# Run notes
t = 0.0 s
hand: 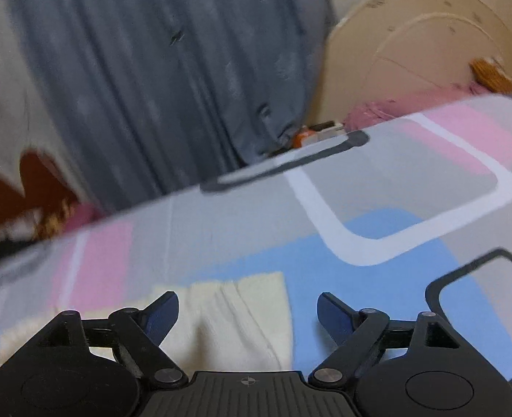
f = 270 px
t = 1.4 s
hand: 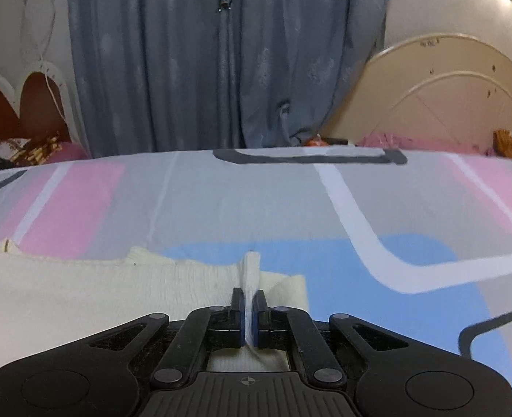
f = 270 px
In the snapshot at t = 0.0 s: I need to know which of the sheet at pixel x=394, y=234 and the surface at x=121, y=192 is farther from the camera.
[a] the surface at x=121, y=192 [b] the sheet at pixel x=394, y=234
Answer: a
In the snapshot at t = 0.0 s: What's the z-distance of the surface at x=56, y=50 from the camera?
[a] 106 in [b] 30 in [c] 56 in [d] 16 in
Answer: b
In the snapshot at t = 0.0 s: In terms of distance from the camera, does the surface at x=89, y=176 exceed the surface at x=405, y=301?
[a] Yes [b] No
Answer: a
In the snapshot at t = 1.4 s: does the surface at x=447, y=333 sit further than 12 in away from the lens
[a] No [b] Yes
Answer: a
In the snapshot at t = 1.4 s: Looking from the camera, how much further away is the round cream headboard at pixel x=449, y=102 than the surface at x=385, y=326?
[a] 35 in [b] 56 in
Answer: a
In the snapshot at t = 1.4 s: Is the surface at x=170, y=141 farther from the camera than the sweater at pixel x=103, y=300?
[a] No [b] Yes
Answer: b
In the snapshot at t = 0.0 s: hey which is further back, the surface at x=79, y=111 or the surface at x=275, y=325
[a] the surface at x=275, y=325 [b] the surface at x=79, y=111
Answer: b
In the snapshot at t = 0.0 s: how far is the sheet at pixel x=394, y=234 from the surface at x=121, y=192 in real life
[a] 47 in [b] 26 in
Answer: a
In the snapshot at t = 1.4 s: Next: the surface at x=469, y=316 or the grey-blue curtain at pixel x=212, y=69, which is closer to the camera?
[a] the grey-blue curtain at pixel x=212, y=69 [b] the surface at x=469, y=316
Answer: b
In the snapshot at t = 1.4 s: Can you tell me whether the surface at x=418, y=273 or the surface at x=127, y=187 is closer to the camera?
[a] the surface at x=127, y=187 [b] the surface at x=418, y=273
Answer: b
